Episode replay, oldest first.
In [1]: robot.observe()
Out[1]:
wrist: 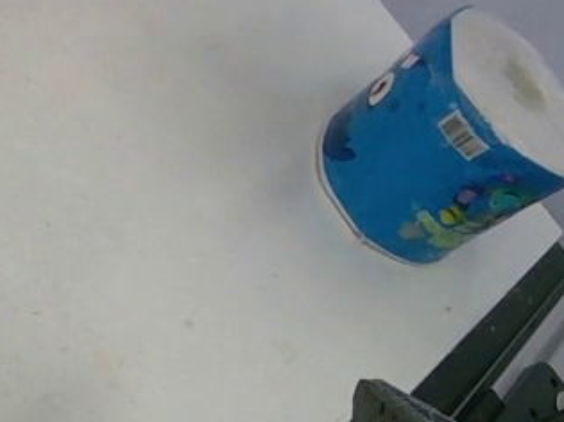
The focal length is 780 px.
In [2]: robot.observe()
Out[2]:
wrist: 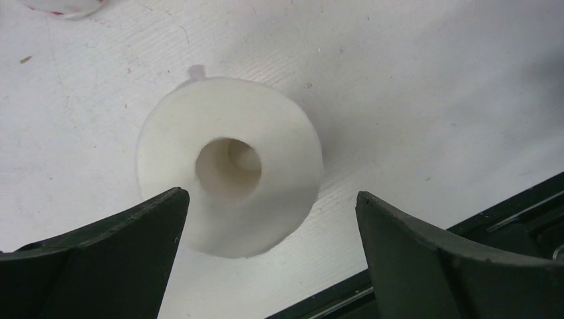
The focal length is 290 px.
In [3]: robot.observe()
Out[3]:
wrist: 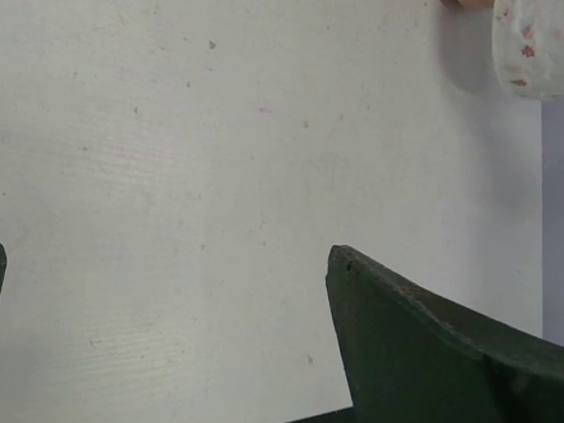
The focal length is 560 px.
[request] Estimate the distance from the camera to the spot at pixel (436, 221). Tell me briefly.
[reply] Estimated at 0.525 m.
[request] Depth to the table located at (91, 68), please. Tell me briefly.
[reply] Depth: 0.250 m.
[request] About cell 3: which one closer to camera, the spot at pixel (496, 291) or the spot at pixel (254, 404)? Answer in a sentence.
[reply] It looks like the spot at pixel (254, 404) is nearer.
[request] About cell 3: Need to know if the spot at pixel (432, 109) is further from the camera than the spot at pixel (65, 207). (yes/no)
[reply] Yes
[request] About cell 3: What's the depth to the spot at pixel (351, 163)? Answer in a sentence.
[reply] The camera is 0.422 m from the spot at pixel (351, 163).
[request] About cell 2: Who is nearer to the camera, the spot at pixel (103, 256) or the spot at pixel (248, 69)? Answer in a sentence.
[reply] Pretty sure it's the spot at pixel (103, 256).
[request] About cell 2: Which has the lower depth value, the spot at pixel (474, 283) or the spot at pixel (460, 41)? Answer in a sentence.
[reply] The spot at pixel (474, 283) is closer to the camera.
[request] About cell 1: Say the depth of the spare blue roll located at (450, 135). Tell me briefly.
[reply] 0.412 m.
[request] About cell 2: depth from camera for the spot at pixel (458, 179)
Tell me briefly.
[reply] Close to 0.282 m.
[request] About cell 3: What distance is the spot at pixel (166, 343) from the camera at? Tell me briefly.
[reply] 0.285 m from the camera.
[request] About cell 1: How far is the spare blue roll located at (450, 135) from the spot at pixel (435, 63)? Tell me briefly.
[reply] About 0.038 m.
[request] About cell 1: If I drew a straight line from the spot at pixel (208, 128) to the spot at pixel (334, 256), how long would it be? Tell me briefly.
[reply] Roughly 0.099 m in a straight line.
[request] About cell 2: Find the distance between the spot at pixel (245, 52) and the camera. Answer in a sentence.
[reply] I'd say 0.269 m.
